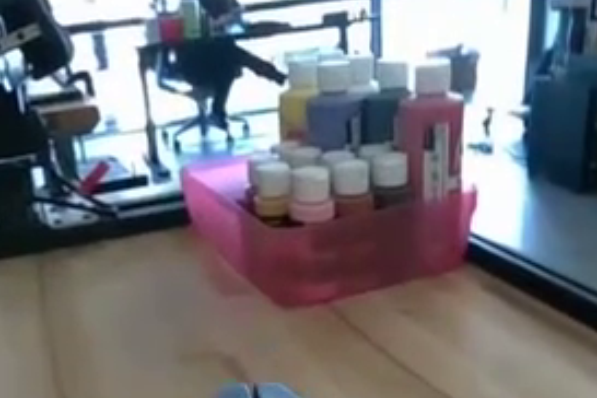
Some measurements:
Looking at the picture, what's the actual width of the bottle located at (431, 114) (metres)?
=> Probably around 0.045 m.
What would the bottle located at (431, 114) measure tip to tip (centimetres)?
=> Approximately 10.4 cm.
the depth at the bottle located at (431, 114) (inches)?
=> Around 21.1 in.
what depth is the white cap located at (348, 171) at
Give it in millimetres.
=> I'd say 535 mm.
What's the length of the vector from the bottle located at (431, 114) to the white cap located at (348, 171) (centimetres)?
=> 7.7 cm or so.
